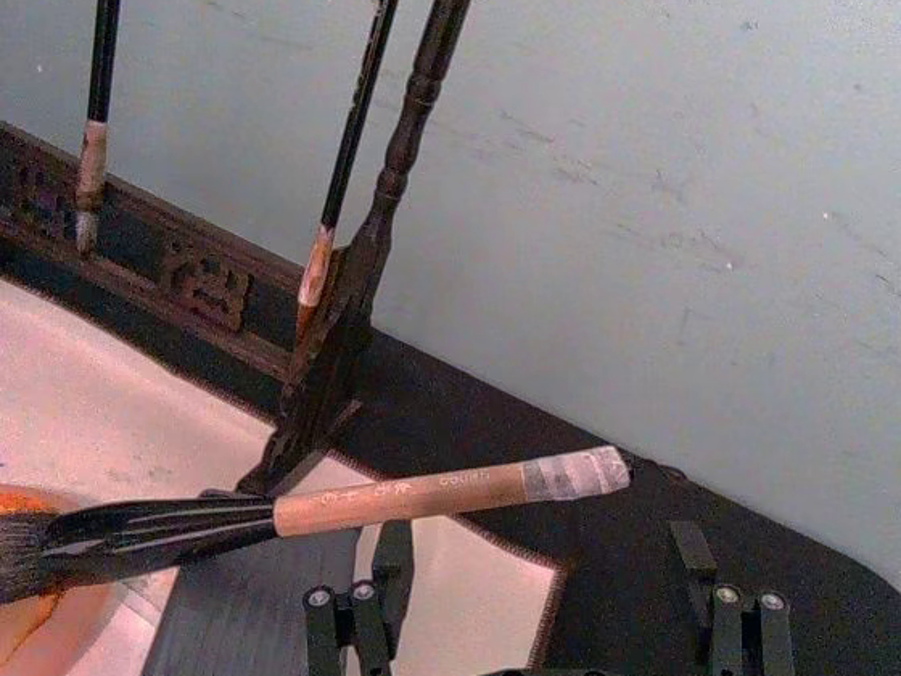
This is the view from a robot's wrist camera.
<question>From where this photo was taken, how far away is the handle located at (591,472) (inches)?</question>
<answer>~7.9 inches</answer>
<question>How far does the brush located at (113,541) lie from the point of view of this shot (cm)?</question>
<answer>~19.5 centimeters</answer>
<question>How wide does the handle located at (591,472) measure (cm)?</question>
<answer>~1.2 centimeters</answer>
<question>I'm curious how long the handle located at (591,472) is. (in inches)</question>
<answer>~4.4 inches</answer>
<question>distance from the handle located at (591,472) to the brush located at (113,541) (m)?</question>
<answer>~0.150 meters</answer>
